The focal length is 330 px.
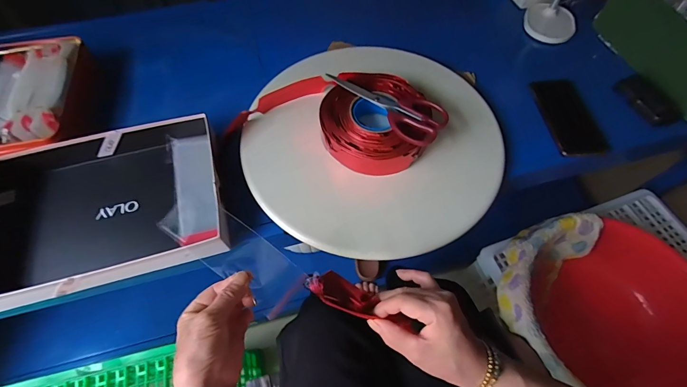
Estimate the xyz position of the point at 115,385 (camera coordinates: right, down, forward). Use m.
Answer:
(-0.409, 0.344, 0.594)

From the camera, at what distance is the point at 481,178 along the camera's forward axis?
494mm

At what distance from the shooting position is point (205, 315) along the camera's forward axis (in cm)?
30.2

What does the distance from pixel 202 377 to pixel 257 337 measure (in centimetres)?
71.2

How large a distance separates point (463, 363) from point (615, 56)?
0.700 metres

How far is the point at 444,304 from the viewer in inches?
12.00

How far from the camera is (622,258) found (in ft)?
2.045

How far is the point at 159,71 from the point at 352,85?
1.292 ft

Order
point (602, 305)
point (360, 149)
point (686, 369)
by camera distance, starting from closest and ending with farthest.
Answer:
point (360, 149) < point (686, 369) < point (602, 305)

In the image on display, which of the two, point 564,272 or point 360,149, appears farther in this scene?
point 564,272

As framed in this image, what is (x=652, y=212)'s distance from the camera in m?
0.753

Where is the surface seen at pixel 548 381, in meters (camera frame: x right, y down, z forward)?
(0.193, 0.176, 0.311)

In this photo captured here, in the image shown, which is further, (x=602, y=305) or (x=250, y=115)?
(x=602, y=305)

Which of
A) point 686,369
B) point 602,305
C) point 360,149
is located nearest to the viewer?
point 360,149

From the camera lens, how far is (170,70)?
661mm

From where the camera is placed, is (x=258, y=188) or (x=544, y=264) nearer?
(x=258, y=188)

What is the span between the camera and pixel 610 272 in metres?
0.641

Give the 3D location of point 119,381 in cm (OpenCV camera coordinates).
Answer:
(-40.4, 33.8, 59.8)

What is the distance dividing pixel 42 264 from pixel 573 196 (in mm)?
1503

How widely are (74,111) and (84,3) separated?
0.822 m

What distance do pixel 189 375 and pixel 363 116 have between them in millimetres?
427

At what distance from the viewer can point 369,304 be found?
339mm

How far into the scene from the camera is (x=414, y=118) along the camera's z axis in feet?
1.570
